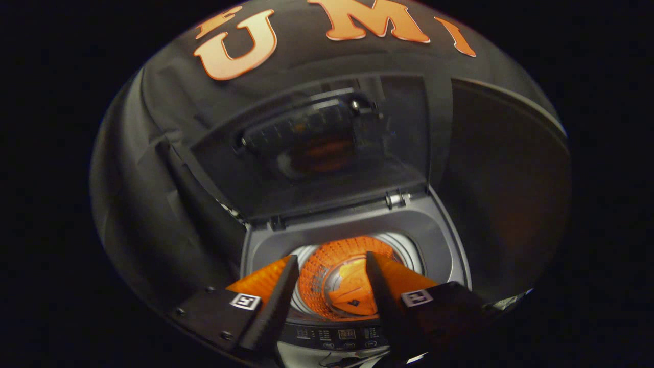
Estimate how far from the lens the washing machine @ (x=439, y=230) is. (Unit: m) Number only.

0.219

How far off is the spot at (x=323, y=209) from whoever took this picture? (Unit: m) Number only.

0.303

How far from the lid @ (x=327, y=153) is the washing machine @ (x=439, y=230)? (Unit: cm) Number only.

22.1

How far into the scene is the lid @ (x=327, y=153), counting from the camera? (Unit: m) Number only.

0.231

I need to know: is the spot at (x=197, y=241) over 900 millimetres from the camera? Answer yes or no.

No.

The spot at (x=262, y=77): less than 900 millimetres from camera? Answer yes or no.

Yes.

